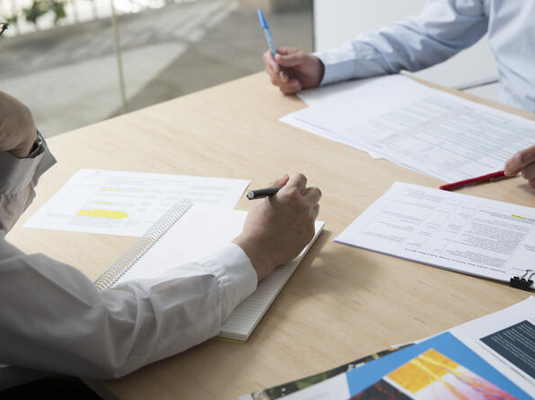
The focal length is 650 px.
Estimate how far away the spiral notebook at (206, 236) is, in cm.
112.7
